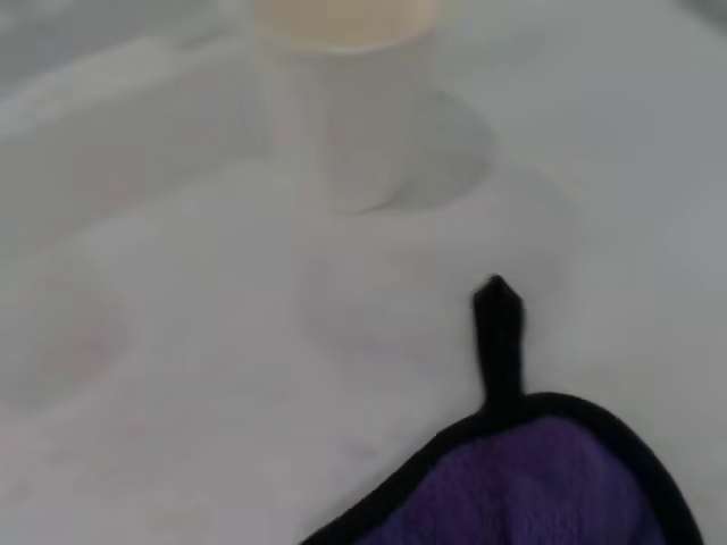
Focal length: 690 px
Input: Please report the distance between the lens and the spot at 10,399.
Options: 644mm | 150mm | 396mm | 243mm
Output: 243mm
Input: Estimate the real-world distance between the spot at 510,160 and the spot at 10,399.
Options: 225mm | 95mm | 146mm | 346mm
Output: 225mm
Input: Can you tell how far the spot at 465,304 is from the camera?
Options: 135mm | 268mm
Output: 268mm
Input: Distance from the spot at 611,384 to the spot at 696,487?
Options: 29mm | 42mm | 14mm | 20mm
Output: 42mm
